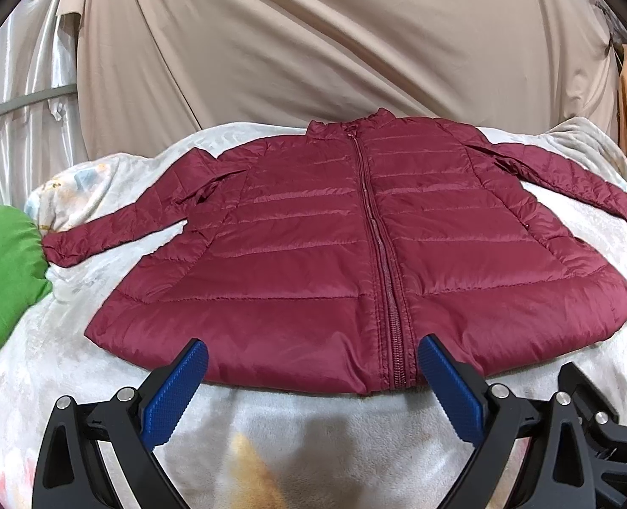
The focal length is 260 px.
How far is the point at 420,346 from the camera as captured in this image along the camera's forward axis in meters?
0.11

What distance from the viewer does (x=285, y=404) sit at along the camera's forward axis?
0.474 ft

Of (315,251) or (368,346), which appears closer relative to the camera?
(368,346)

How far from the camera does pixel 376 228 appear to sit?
9.74 inches

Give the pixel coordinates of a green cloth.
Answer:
[3, 279]

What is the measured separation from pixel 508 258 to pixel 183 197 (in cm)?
49.6

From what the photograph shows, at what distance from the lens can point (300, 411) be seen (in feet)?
0.46

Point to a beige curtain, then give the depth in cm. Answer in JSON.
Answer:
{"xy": [334, 54], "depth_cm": 45.4}

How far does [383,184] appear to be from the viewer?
349mm

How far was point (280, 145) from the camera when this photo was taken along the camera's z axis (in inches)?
21.25

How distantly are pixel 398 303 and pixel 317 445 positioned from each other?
3.96 inches

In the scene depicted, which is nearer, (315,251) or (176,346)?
(176,346)

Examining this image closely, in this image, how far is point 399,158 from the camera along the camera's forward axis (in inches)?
15.64

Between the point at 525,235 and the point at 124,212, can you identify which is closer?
the point at 525,235

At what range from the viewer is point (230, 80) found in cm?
51.4

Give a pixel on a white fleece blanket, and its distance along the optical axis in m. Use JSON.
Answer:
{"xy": [312, 427], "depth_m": 0.131}

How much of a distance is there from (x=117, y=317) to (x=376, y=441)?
23.5 cm

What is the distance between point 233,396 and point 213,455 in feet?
0.15

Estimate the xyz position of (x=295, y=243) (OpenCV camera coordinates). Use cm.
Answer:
(-1.6, -1.0, 23.8)

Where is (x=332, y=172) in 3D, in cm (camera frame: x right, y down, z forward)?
(3.0, -12.9, 39.6)

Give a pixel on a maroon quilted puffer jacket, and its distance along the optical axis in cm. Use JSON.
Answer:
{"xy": [346, 258], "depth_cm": 20.2}
